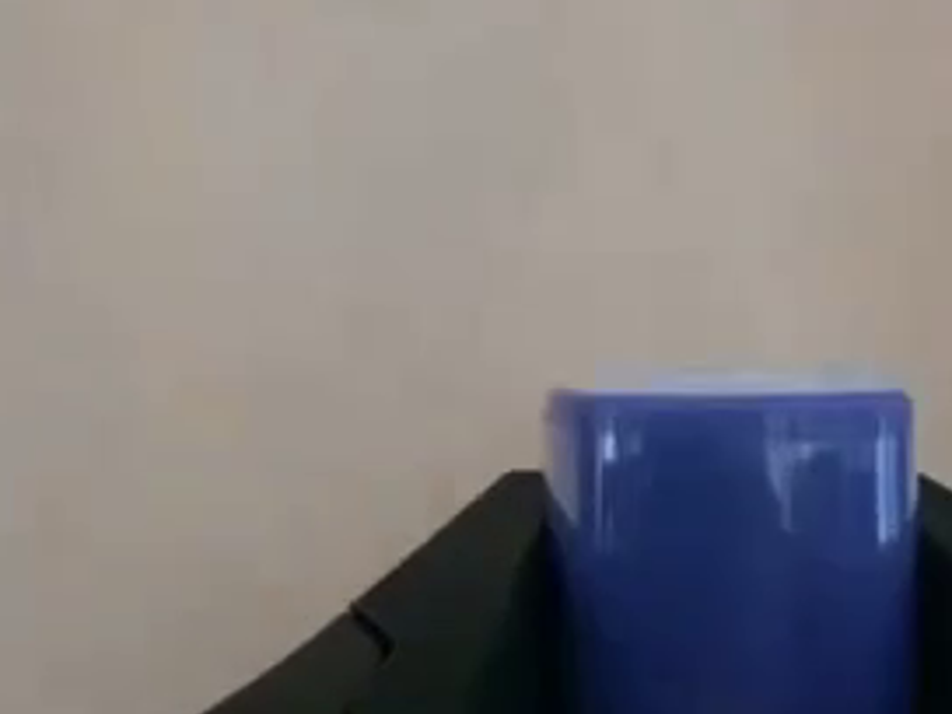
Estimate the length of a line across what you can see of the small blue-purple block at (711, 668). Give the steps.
Real size ~ 2.7 cm
Edges: (561, 668), (915, 668)
Size in pixels = 915 - 561 = 354 px
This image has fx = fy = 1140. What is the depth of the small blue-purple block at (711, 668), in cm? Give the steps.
Distance = focal length * real size / size in pixels = 1140 * 2.7 / 354 = 8.7 cm
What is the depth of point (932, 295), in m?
0.165
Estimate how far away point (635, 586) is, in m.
0.084
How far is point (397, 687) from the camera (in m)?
0.065
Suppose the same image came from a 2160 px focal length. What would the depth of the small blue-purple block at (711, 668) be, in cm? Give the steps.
Distance = focal length * real size / size in pixels = 2160 * 2.7 / 354 = 16.5 cm
